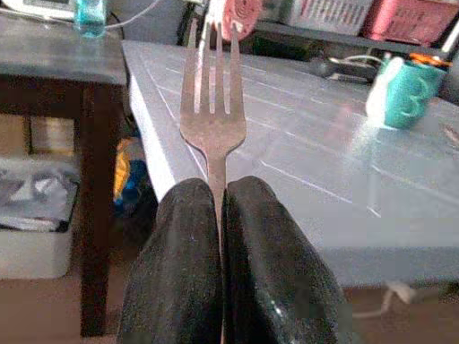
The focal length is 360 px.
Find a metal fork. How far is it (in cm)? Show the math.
Pixel: (212, 130)
Endpoints: (180, 130), (246, 130)
Span in the image = 246 - 180 = 66 px
Real span ~ 2.3 cm
Depth = focal length * real span / span in the image = 360 * 2.3 / 66 = 12.5 cm
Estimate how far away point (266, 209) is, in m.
0.076
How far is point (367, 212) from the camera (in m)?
0.293
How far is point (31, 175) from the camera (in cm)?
107.5
